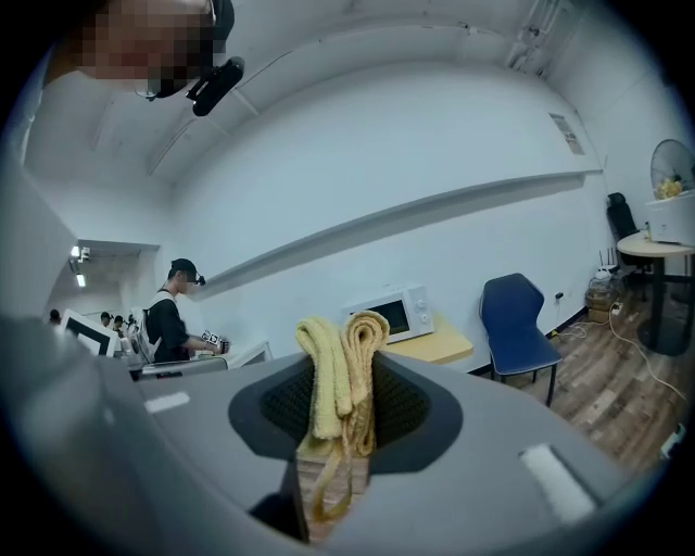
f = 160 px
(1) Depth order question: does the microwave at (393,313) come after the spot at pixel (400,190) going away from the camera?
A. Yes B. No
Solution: B
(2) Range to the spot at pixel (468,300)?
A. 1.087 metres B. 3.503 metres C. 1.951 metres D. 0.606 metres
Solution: A
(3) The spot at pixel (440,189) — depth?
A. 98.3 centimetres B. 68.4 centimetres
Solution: A
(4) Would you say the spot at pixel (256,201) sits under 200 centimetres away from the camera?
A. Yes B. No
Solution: A
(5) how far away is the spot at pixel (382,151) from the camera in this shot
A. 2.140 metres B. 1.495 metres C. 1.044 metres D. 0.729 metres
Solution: C
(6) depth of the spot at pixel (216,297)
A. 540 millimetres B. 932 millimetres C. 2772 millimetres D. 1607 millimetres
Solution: D
